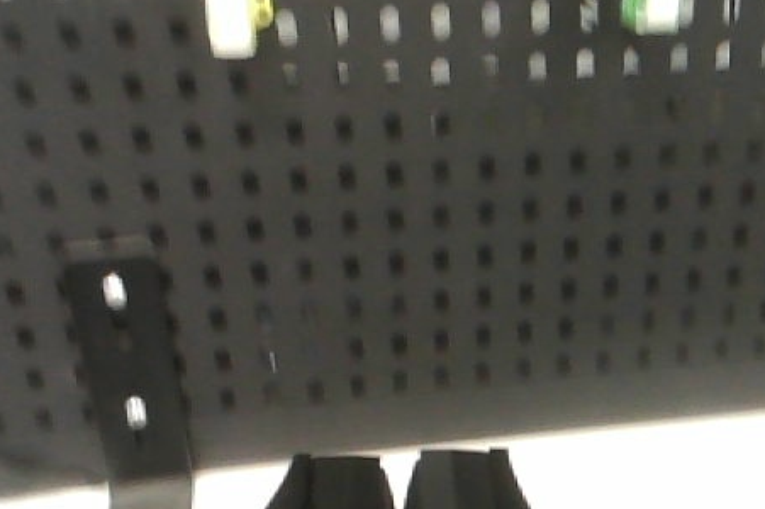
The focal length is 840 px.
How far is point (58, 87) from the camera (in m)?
0.26
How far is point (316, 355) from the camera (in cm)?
30.6
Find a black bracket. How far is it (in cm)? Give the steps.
Location: (114, 277)
Edges: (101, 444), (185, 432)
Size in the image = sqrt((185 - 101)^2 + (444 - 432)^2) = 85 px
Actual size ≈ 3.0 cm
Distance from the camera = focal length * actual size / size in the image = 840 * 3.0 / 85 = 29.6 cm
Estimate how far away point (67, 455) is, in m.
0.31
